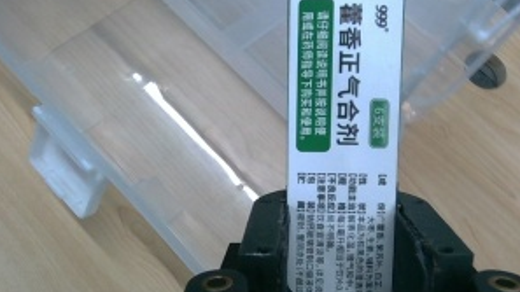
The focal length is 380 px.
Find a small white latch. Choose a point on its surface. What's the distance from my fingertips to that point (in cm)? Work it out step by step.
Where the fingertips would meet: pixel (334, 219), depth ≈ 11.2 cm
Small white latch: pixel (84, 193), depth ≈ 27.5 cm
Ahead = object depth − fingertip depth = 27.5 − 11.2 = 16.3 cm
Right of the fingertips ≈ -16.8 cm
Down from the fingertips ≈ -1.0 cm
Distance = √(ahead² + right² + down²) = √(16.3² + (-16.8)² + (-1.0)²) = 23.4 cm
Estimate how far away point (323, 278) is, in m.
0.097
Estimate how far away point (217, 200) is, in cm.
35.1
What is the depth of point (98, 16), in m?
0.393
